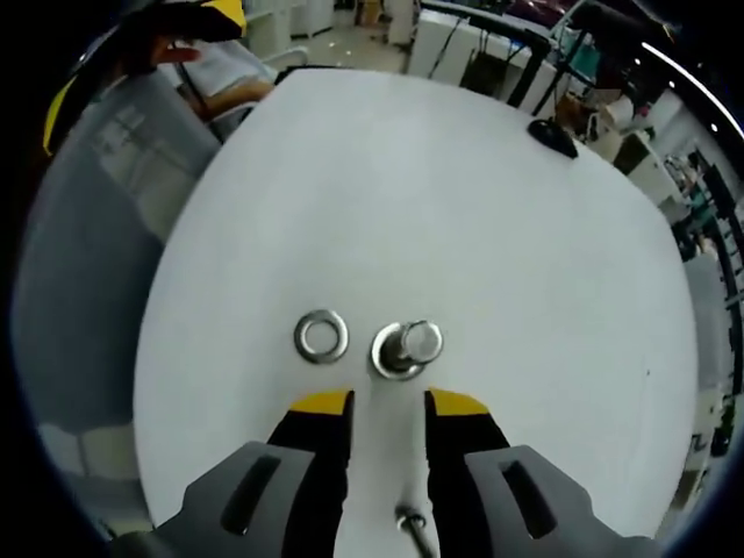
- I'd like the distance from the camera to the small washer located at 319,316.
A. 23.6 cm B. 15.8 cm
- B
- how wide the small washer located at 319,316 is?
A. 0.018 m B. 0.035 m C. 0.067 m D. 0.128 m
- B
